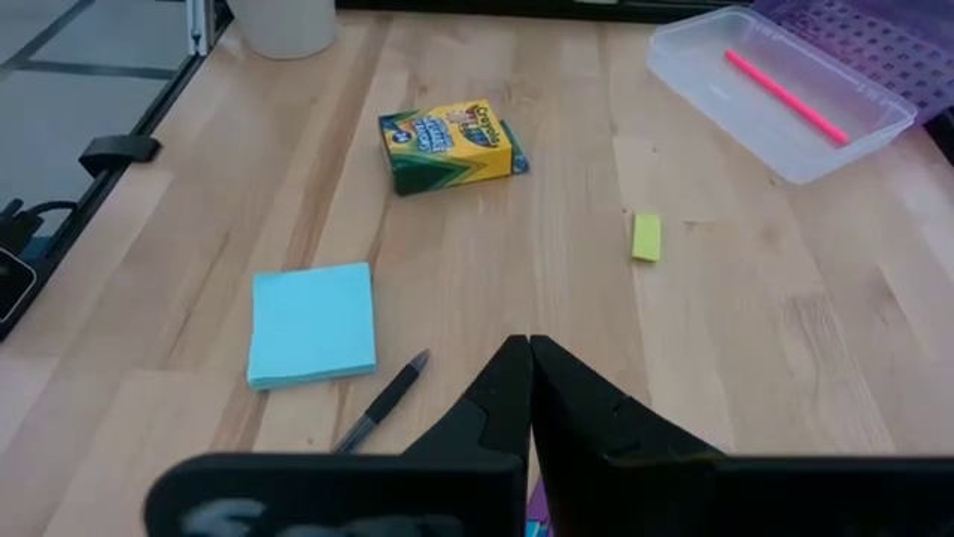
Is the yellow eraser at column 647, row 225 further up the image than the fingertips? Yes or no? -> Yes.
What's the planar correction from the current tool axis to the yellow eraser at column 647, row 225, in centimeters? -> Move the gripper 11.8 centimeters to the right and 4.2 centimeters down.
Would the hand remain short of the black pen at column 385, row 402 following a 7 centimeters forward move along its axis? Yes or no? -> yes
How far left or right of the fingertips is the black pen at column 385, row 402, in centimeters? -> Best guess: 6.7 centimeters to the left.
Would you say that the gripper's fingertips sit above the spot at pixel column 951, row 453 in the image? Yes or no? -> Yes.
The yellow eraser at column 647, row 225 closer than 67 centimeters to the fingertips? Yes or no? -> yes
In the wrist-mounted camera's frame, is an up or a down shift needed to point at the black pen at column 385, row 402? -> Down, in its own frame.
